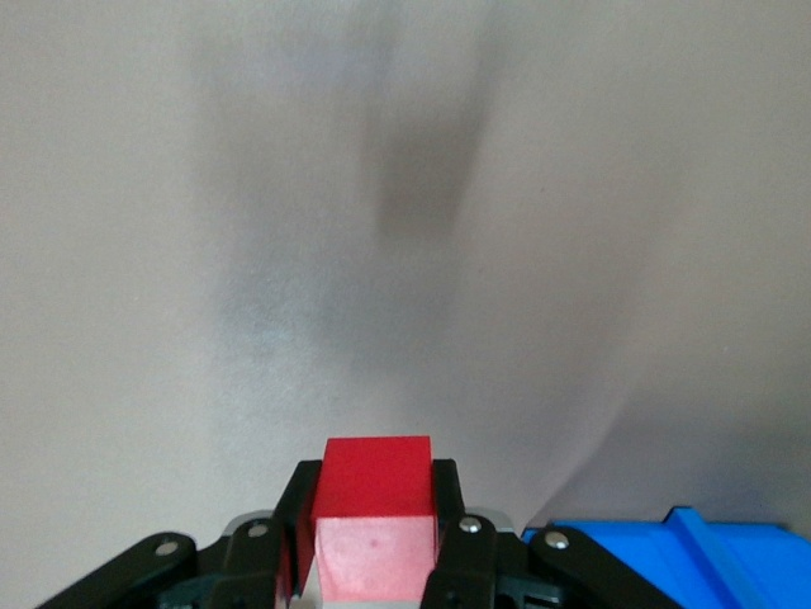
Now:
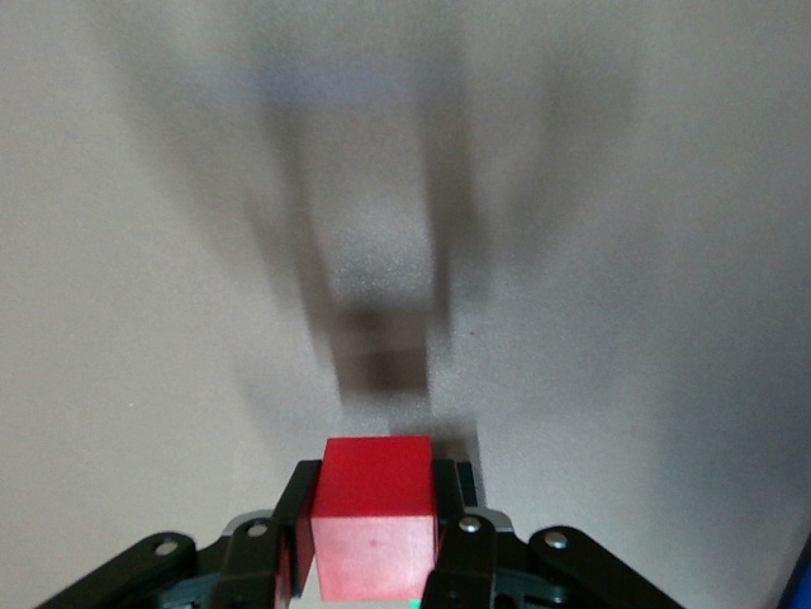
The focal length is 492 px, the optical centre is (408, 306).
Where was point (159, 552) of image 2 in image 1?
on the gripper
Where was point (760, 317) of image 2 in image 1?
hidden
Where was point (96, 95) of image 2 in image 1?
[193, 462]
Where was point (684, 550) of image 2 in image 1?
out of view
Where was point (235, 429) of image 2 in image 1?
hidden
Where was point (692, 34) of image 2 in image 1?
hidden
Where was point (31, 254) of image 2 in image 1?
[120, 505]
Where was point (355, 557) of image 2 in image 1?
moved
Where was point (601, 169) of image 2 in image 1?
hidden
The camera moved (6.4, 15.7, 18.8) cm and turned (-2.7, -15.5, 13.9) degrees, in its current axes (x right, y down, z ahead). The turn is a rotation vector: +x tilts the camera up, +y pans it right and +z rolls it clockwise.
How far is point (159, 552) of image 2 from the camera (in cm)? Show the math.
Match in image 1: it moves with the camera, so can't triangulate
Depth by eye ≈ 10.5 cm
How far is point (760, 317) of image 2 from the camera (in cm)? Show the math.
Match in image 1: hidden, so can't triangulate
Depth by eye ≈ 17.4 cm
